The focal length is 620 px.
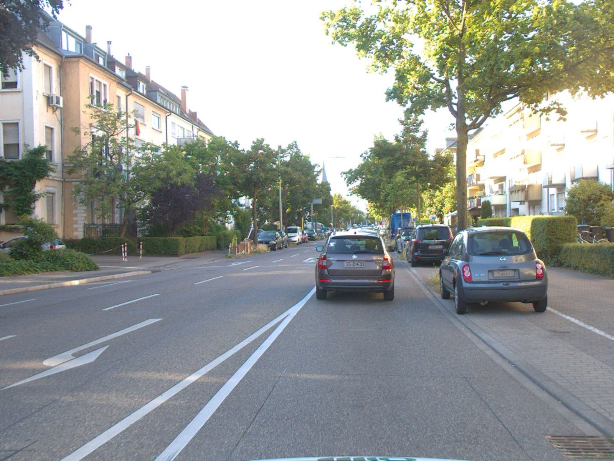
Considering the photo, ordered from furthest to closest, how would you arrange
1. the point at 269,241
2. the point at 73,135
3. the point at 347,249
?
the point at 269,241 → the point at 73,135 → the point at 347,249

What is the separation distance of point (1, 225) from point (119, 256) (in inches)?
260

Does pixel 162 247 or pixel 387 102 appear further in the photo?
pixel 162 247

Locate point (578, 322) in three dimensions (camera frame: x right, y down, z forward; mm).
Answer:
(4375, 1416, 9828)

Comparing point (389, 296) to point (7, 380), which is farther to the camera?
point (389, 296)

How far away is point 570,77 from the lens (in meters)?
14.7

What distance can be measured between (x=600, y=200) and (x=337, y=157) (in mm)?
29756

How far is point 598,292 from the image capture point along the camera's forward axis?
44.0 feet

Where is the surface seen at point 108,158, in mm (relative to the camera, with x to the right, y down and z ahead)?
(-13729, -4724, 43495)

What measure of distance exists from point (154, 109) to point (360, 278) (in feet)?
150

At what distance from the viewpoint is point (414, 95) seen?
2115 centimetres

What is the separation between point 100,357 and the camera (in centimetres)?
758

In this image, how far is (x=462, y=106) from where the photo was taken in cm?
1676

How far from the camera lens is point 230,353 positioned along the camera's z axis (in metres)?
7.74

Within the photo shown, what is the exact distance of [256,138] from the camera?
44930 millimetres

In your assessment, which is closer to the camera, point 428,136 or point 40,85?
point 428,136

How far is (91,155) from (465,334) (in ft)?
103

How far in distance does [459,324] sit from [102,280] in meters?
16.2

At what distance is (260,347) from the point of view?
821 cm

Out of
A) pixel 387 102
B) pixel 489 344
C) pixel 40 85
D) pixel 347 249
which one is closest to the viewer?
pixel 489 344

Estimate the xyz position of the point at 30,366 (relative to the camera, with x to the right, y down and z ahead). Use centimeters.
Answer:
(-319, 150, 731)

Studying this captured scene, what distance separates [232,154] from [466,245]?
34.8 m

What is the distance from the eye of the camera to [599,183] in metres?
33.0
